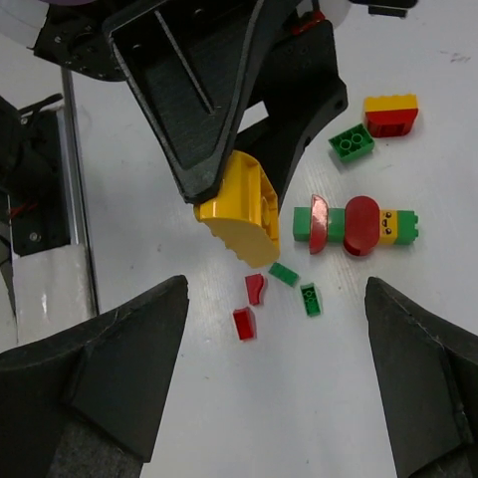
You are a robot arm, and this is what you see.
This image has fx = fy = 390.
Considering the green brick at (355,143) and the red lego at (244,318), the object closer to the gripper's fingertips is the red lego.
depth from camera, the green brick at (355,143) vs the yellow lego at (242,216): farther
With respect to the green brick at (355,143), the yellow lego at (242,216) is positioned to the left in the frame.
In image terms, the vertical direction the yellow lego at (242,216) must move to reach the red lego at (244,318) is down.
